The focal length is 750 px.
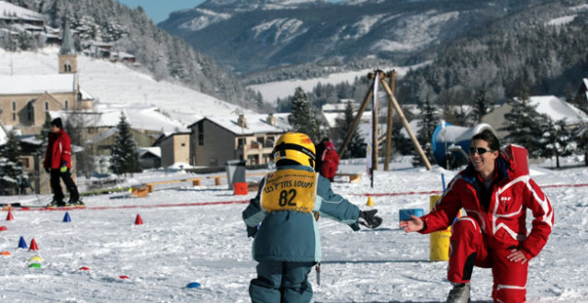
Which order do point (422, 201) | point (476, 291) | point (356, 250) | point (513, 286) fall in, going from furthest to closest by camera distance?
point (422, 201), point (356, 250), point (476, 291), point (513, 286)

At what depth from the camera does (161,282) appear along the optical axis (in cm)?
815

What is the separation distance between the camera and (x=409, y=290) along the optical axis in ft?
22.6

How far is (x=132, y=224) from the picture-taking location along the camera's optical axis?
47.5ft

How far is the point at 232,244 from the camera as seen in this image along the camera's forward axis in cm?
1119

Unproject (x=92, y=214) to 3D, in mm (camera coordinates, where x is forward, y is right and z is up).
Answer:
(16250, -4392, -1371)

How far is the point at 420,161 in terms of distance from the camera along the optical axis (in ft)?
190

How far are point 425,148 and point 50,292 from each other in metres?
61.2

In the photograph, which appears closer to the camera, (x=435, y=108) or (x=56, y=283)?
(x=56, y=283)

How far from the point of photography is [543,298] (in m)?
6.23

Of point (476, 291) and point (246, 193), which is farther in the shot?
point (246, 193)

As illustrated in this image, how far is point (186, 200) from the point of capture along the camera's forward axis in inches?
786

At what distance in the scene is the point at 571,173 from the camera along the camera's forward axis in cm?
2319

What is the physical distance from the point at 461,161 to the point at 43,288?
117 feet

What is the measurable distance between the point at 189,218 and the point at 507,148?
9974 millimetres

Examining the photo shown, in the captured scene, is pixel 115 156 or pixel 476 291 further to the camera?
pixel 115 156

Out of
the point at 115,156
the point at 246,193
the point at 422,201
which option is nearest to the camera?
the point at 422,201

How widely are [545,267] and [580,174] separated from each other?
1550cm

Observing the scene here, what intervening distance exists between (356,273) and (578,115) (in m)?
66.5

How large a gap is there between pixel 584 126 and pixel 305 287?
52.5 m

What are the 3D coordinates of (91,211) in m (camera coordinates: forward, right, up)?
(16.94, -4.60, -1.37)

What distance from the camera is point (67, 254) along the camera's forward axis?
35.2ft

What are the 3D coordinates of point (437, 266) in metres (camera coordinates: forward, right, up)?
(8.12, 1.56, -1.25)
